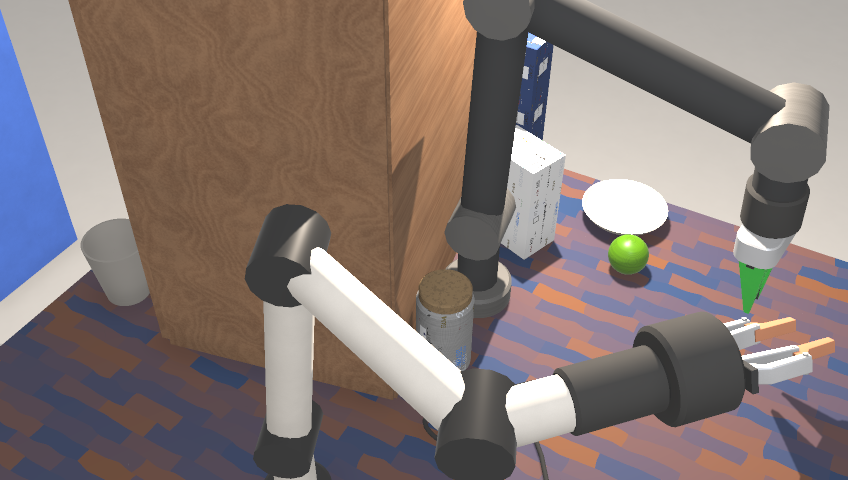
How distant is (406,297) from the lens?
108.5cm

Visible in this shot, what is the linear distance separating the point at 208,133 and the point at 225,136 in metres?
0.02

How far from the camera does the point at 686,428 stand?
111.9 centimetres

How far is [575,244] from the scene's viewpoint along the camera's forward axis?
136.0 centimetres

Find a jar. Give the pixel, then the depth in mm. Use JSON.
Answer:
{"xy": [446, 314], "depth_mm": 1090}

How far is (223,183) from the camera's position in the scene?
0.98m

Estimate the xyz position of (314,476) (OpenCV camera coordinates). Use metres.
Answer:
(-0.118, 0.255, 0.995)

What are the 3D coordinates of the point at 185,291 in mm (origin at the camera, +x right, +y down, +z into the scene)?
(-292, 63, 1128)

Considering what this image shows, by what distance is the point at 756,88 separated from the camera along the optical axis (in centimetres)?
93.6

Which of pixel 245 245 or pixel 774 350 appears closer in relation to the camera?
pixel 774 350

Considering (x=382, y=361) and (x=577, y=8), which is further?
(x=577, y=8)

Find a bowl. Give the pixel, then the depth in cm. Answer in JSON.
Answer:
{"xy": [625, 207], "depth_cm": 141.7}

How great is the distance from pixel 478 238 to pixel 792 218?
368mm

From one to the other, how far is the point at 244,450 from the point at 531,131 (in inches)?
23.37

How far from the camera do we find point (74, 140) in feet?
8.74

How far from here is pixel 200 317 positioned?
1154 mm

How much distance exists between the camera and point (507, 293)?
49.01 inches

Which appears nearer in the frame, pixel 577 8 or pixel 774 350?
pixel 774 350

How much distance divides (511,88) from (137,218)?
1.487 feet
